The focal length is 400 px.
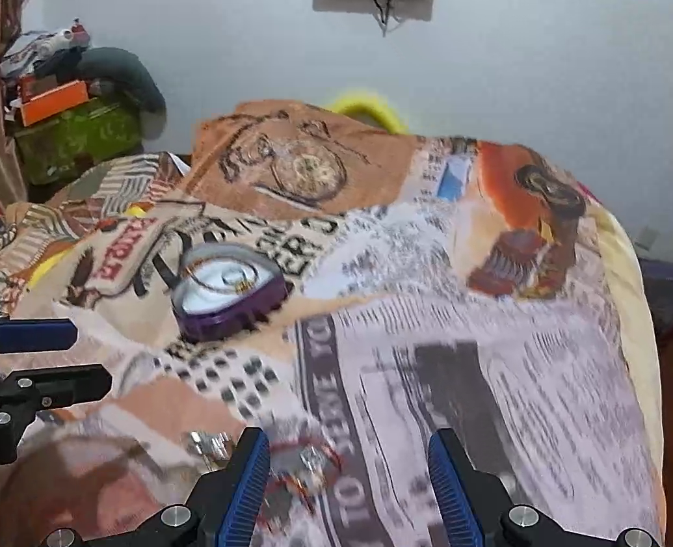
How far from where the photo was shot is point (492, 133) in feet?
4.361

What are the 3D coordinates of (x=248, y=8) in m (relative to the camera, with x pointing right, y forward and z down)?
(-0.333, 1.272, -1.030)

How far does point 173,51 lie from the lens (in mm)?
1428

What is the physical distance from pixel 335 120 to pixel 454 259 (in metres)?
0.477

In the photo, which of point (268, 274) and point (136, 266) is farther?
point (136, 266)

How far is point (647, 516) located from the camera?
173mm

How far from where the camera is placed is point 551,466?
21.6cm

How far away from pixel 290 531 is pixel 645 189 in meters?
1.677

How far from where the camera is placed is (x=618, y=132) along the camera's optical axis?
1.140 meters

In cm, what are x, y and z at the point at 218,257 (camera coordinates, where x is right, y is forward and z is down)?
(-11.2, 37.3, -1.7)

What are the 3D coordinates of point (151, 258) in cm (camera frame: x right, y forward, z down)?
(-19.9, 40.3, -2.2)

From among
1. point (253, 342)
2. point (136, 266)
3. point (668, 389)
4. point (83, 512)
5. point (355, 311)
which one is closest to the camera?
point (83, 512)

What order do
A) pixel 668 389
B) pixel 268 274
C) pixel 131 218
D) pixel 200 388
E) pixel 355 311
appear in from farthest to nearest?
pixel 668 389 > pixel 131 218 > pixel 268 274 > pixel 355 311 > pixel 200 388

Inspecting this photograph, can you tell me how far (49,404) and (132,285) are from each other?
0.264m

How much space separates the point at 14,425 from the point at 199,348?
8.41 inches

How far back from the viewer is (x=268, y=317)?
13.72 inches

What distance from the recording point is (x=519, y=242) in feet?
1.735

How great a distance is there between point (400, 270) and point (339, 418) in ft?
0.599

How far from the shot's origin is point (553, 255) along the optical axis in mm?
522

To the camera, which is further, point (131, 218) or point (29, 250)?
point (29, 250)

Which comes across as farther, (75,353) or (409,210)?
(409,210)

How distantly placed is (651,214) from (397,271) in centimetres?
151.3

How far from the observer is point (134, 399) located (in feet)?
0.737
